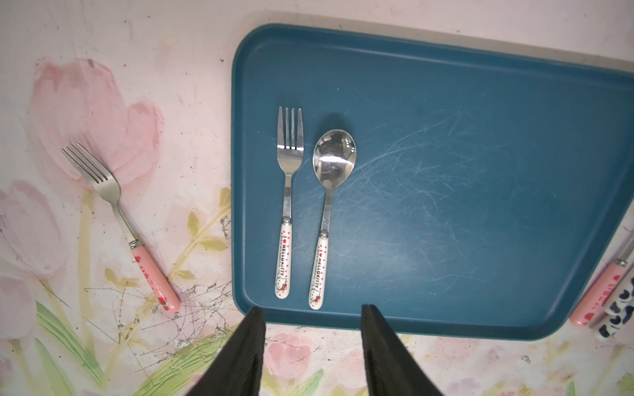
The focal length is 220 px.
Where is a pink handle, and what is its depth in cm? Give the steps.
Location: (155, 277)
Edges: (136, 247), (176, 311)
Size in the image = √((176 − 136)² + (311 − 247)²) = 75 px
Physical size ≈ 7.9 cm
Depth = focal length × physical size ÷ size in the image = 220 × 7.9 ÷ 75 = 23.2 cm
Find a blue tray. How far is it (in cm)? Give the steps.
Location: (480, 202)
Edges: (419, 332), (439, 45)
Size in the image = √((439 − 419)² + (332 − 45)²) = 288 px
Physical size ≈ 27.6 cm
Depth = focal length × physical size ÷ size in the image = 220 × 27.6 ÷ 288 = 21.1 cm
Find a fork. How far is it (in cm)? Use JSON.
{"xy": [97, 175], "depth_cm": 20.8}
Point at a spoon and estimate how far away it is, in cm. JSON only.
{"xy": [335, 149], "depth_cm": 18.5}
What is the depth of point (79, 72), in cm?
18.4
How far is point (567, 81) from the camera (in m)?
0.186
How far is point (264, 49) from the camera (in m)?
0.178
